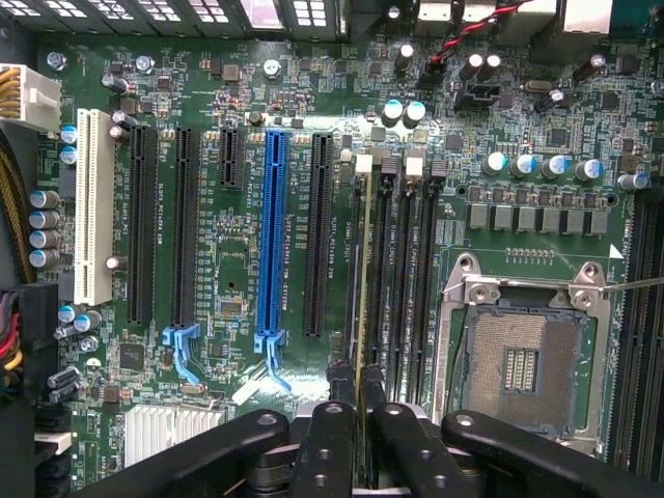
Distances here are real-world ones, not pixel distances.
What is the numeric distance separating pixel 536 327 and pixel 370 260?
8.1cm

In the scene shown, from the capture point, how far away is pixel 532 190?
18.3cm

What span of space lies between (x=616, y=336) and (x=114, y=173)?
244mm

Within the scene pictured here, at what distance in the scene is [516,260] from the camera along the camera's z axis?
18.5 centimetres

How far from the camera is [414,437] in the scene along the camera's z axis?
9.7 cm

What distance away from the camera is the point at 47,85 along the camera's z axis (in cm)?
18.0

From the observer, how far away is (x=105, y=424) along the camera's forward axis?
0.199 metres

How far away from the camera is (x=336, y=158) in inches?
7.32

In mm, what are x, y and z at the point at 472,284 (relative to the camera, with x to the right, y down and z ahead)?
(63, 14, 183)

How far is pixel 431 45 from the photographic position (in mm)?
181

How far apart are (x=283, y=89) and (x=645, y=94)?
0.529 feet

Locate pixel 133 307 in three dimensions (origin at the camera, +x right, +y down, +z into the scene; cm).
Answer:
(-9.1, 2.5, 18.7)

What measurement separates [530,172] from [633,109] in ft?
0.173

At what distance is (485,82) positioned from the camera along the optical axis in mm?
181

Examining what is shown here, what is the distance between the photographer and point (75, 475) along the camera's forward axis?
20.2 cm

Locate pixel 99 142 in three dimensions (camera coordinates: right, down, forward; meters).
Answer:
(-0.102, -0.049, 0.177)

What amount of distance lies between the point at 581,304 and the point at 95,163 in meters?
0.222

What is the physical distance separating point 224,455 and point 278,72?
0.158m
